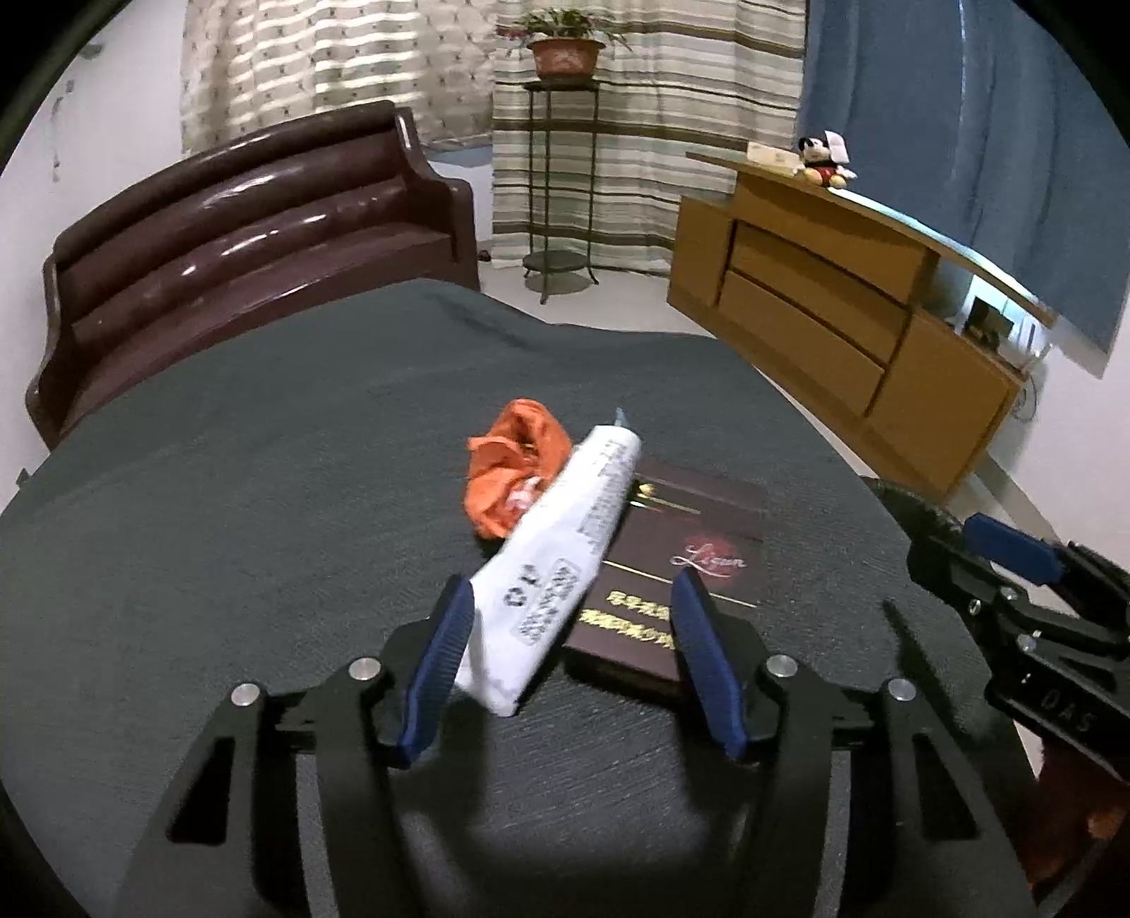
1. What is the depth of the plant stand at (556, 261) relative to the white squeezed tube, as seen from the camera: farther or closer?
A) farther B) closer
A
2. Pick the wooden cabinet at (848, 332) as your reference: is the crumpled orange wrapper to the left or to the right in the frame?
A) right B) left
B
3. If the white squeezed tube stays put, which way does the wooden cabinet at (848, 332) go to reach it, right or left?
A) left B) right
A
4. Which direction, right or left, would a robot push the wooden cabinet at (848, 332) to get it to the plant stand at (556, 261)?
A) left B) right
A
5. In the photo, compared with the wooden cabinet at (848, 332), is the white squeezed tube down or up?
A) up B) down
B
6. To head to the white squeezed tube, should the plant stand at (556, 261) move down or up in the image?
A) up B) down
B
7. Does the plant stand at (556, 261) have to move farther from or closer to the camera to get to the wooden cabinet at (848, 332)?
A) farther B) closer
B
